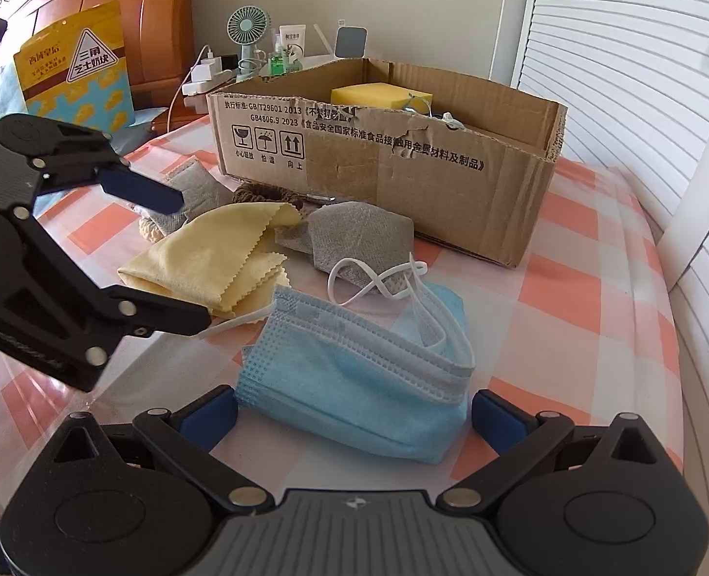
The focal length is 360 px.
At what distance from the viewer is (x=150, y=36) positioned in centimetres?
62.4

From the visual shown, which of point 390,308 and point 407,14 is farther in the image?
point 407,14

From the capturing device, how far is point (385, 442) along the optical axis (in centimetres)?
12.0

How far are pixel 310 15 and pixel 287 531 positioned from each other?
1057mm

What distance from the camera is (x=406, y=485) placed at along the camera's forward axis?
0.122 meters

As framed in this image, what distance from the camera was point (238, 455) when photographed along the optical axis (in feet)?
0.420

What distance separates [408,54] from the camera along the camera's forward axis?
2.705 feet

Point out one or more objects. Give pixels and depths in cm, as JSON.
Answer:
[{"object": "checked cloth", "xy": [587, 286], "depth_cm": 20.4}]

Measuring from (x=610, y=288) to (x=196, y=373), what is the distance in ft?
0.842

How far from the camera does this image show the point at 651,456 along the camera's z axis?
0.061 metres

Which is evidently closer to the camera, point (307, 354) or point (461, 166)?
point (307, 354)

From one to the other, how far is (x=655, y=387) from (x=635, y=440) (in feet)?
0.403

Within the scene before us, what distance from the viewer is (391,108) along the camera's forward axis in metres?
0.302

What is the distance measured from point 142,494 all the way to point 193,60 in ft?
3.337

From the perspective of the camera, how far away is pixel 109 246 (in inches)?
8.90

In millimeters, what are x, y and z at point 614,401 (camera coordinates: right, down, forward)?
(133, 56, 143)

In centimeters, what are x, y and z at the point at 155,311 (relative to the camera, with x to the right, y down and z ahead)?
(-8.1, 0.9, 13.2)

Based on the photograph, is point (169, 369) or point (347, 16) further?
point (347, 16)
